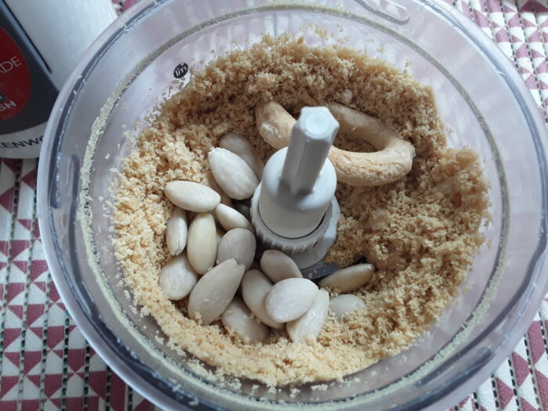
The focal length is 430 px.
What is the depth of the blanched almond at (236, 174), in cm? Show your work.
Endpoints: (210, 149), (251, 196)
True span ~ 2.4 cm
Apparent span = sqrt((251 - 210)**2 + (196 - 149)**2) = 62 px
Distance = focal length * true span / apparent span = 430 * 2.4 / 62 = 16.6 cm
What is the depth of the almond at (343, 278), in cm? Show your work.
Endpoints: (319, 285), (374, 267)
True span ~ 2.2 cm
Apparent span = sqrt((374 - 319)**2 + (285 - 267)**2) = 58 px
Distance = focal length * true span / apparent span = 430 * 2.2 / 58 = 16.3 cm
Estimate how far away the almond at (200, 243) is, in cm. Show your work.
Endpoints: (204, 213), (200, 275)
True span ~ 2.3 cm
Apparent span = sqrt((204 - 200)**2 + (275 - 213)**2) = 62 px
Distance = focal length * true span / apparent span = 430 * 2.3 / 62 = 16.0 cm
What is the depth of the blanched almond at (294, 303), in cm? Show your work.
Endpoints: (265, 299), (315, 299)
True span ~ 1.7 cm
Apparent span = 315 - 265 = 50 px
Distance = focal length * true span / apparent span = 430 * 1.7 / 50 = 14.6 cm
